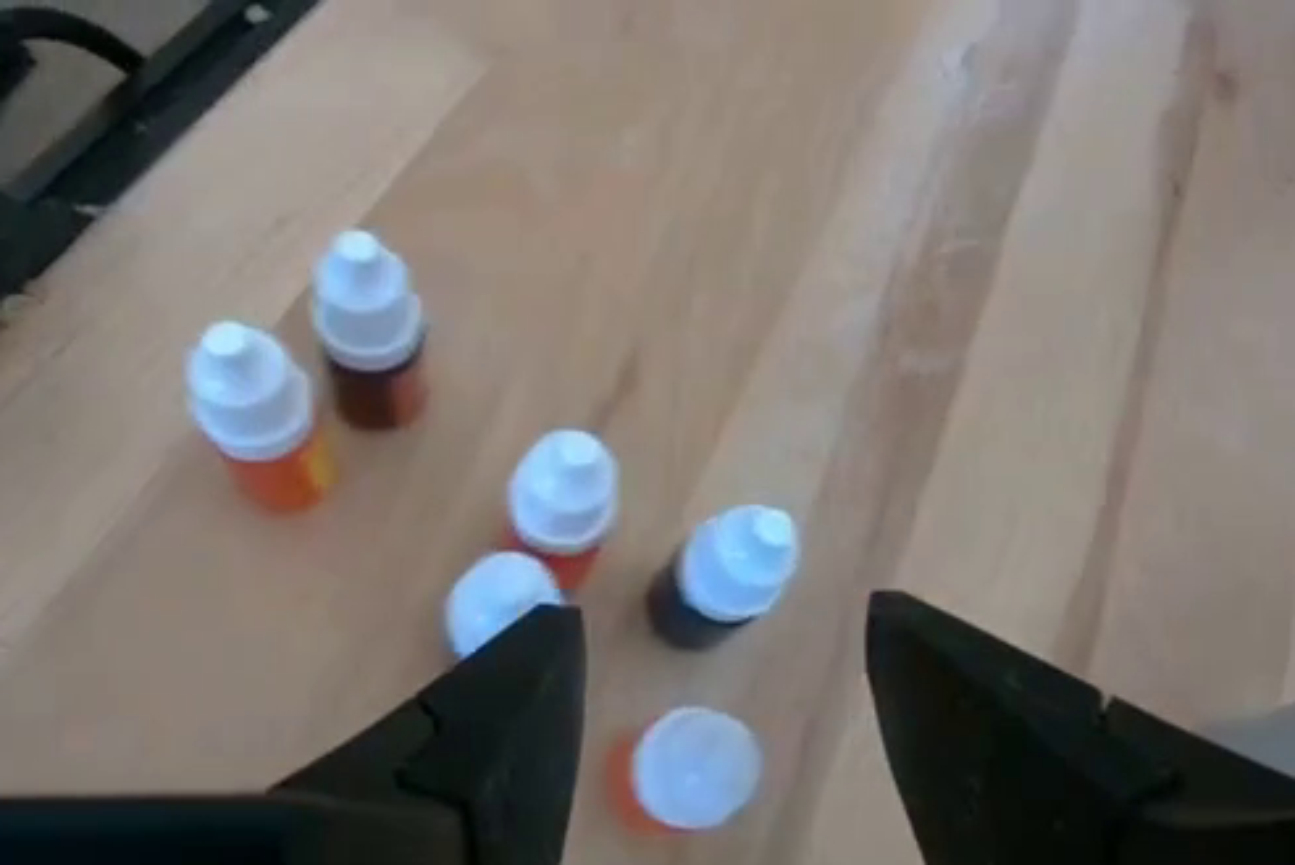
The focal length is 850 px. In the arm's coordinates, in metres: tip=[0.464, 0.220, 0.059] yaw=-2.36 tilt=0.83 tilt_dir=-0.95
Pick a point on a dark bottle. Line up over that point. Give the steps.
Dark bottle: pixel (728, 571)
Spot straight below the gripper: (648, 709)
Error right in the picture ≈ 0.006 m
Error up in the picture ≈ 0.014 m
Picture right, in the arm's axes = (cos(yaw), sin(yaw)) = (cos(-2.36), sin(-2.36)) = (-0.710, -0.704)
Picture up, in the arm's axes = (-sin(yaw), cos(yaw)) = (0.704, -0.710)
Move = error right × picture right + error up × picture up = 0.006 × (-0.710, -0.704) + 0.014 × (0.704, -0.710) = (0.006, -0.014) m
Goal = tip + move = (0.464, 0.220) + (0.006, -0.014) = (0.470, 0.206) m
Distance to move = √(0.006² + (-0.014)²) = 0.015 m
Lined up to begin with (within 0.02 m)? 0.015 < 0.02, so yes
